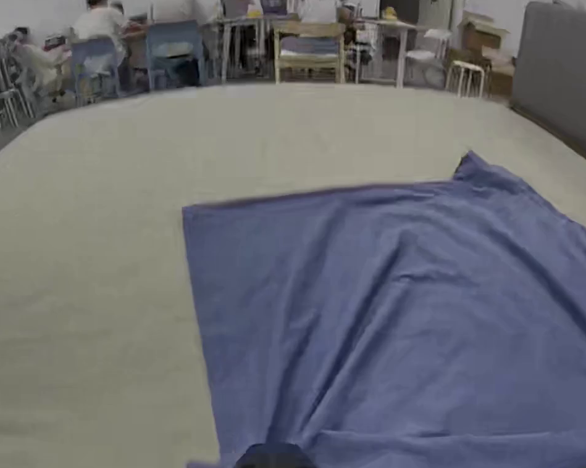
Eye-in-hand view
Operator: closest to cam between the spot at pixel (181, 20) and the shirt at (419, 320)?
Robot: Of the spot at pixel (181, 20) and the shirt at (419, 320), the lower depth value goes to the shirt at (419, 320).
